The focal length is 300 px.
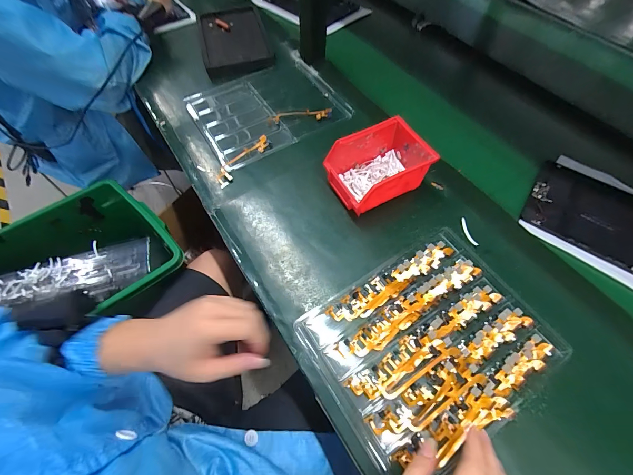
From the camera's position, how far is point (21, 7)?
580 mm

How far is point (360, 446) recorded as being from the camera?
331mm

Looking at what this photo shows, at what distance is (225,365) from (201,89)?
58.8 centimetres

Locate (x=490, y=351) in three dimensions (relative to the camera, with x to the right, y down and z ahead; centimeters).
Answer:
(21.4, 14.0, 37.2)

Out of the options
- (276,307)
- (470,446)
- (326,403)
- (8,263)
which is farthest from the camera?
(8,263)

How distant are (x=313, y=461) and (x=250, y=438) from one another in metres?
0.098

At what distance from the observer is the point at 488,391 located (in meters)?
0.347

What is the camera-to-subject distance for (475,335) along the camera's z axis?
1.253ft

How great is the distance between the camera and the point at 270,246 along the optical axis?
1.505ft

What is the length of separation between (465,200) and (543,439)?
0.324 meters

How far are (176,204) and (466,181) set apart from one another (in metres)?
0.936

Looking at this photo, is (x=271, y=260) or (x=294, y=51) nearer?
(x=271, y=260)

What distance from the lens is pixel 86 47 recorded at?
2.023 ft

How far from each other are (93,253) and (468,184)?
0.776 meters

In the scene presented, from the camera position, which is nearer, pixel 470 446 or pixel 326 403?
pixel 470 446

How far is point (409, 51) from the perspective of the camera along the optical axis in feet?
2.972

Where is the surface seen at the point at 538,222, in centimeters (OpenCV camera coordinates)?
(35.0, -2.4, 47.5)

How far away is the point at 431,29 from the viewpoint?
822 millimetres

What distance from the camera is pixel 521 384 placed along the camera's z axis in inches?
13.84

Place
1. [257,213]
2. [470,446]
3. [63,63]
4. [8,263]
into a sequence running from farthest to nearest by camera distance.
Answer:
[8,263] → [63,63] → [257,213] → [470,446]

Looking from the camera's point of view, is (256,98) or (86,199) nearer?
(256,98)

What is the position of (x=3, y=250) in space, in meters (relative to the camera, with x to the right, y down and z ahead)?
(-0.711, 0.030, 0.685)

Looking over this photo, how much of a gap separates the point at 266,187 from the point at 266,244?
10.4cm
